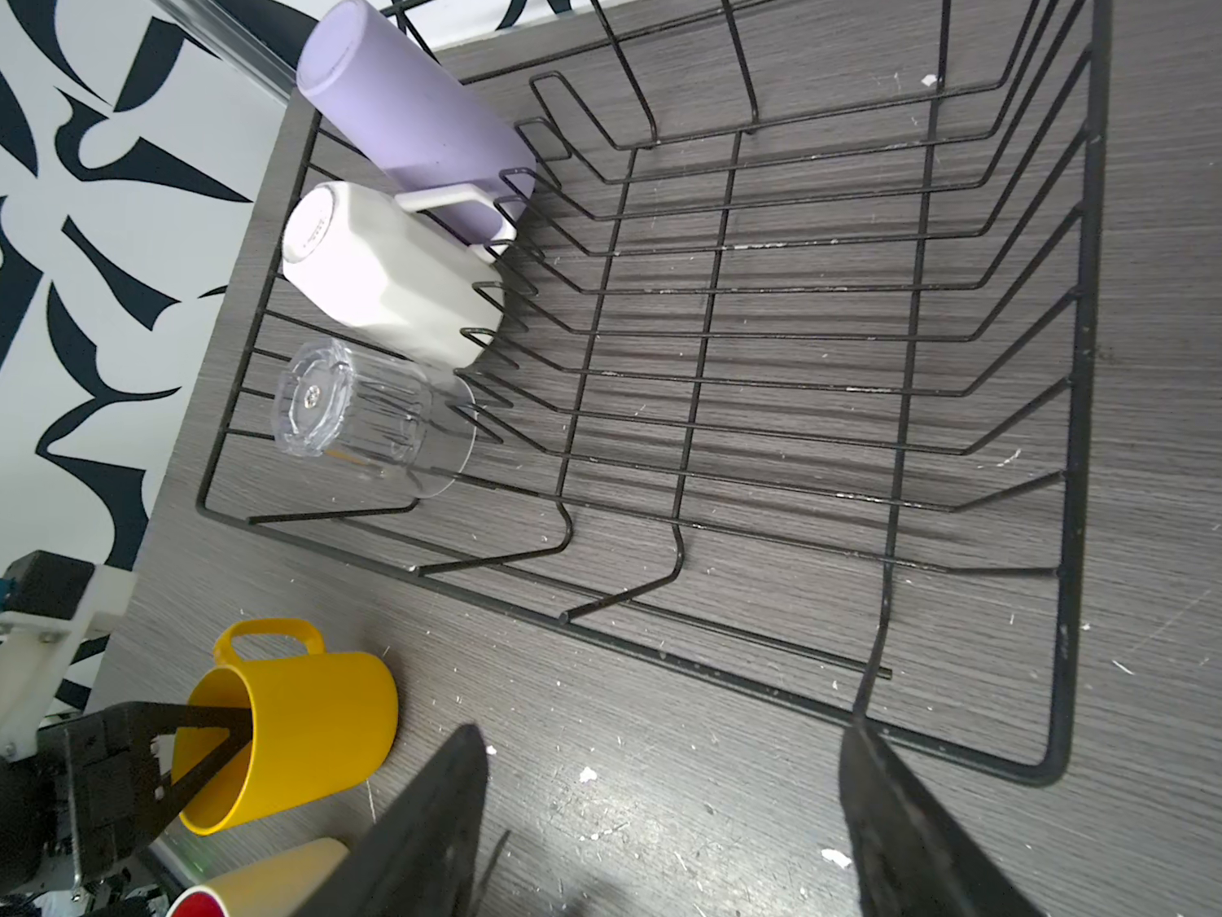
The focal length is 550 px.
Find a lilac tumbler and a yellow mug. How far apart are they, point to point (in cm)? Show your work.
Lilac tumbler: at (371, 81), depth ≈ 29.6 cm
Yellow mug: at (317, 699), depth ≈ 32.5 cm
Difference in the image plane ≈ 32.9 cm
Depth difference = 32.5 - 29.6 = 2.9 cm
Total distance = sqrt(difference in the image plane^2 + depth difference^2) = sqrt(32.9^2 + 2.9^2) = 33.0 cm
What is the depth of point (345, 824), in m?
0.378
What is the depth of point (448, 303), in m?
0.333
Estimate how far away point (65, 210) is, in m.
0.527
